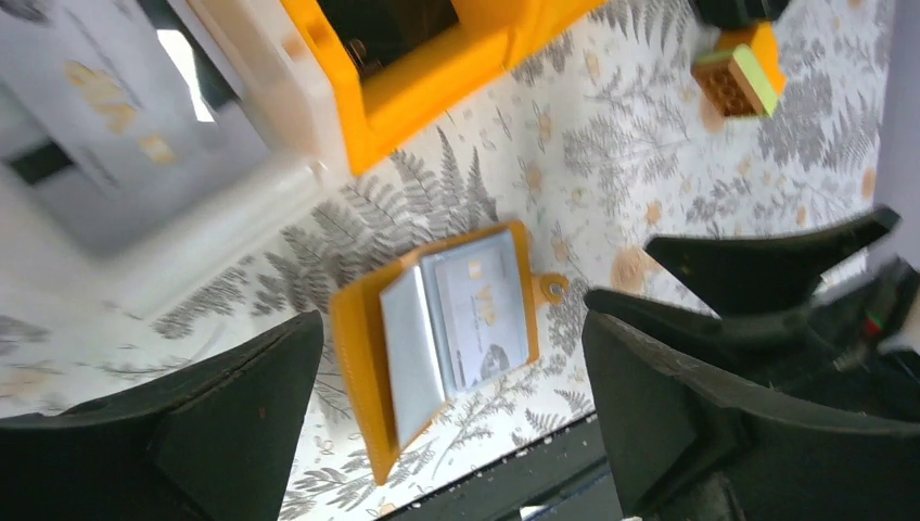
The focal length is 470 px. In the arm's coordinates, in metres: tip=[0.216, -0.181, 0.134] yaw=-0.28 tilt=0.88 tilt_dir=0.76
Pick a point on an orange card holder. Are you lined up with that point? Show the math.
Orange card holder: pixel (356, 314)
Spot straight below the gripper: (361, 281)
Error right in the image ≈ -0.004 m
Error up in the image ≈ -0.015 m
Image right, in the arm's axes = (cos(yaw), sin(yaw)) = (cos(-0.28), sin(-0.28)) = (0.961, -0.276)
Image up, in the arm's axes = (-sin(yaw), cos(yaw)) = (0.276, 0.961)
Move = error right · image right + error up · image up = -0.004 · (0.961, -0.276) + (-0.015) · (0.276, 0.961) = (-0.008, -0.013) m
Goal = tip + move = (0.216, -0.181) + (-0.008, -0.013) = (0.208, -0.194) m
Distance to move = √((-0.008)² + (-0.013)²) = 0.015 m
Lined up (within 0.02 m)? 0.015 < 0.02, so yes
